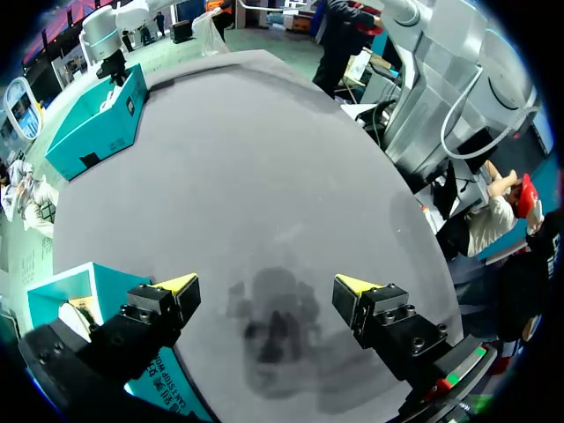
> Hey, which is nearer the camera, the spot at pixel x=210, y=65 or the spot at pixel x=159, y=131? Reply in plain English.
Closer: the spot at pixel x=159, y=131
> in the picture how much farther away the spot at pixel x=392, y=201 is than the spot at pixel x=182, y=215
In m, please. Roughly is fine. Reply in plain English.
0.06 meters behind.
> I'd like to know which is nearer the camera: the spot at pixel x=189, y=106 or the spot at pixel x=402, y=141. Reply in plain English.
The spot at pixel x=189, y=106 is closer to the camera.
